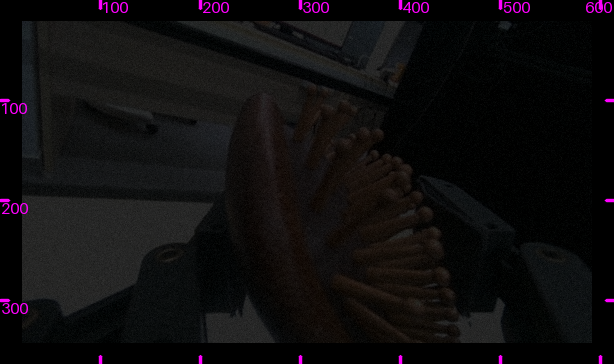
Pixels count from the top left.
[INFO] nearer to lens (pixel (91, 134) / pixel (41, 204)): pixel (41, 204)
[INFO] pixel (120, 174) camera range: 1.26 m
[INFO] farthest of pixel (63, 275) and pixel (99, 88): pixel (99, 88)
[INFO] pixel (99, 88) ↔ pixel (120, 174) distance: 0.37 m
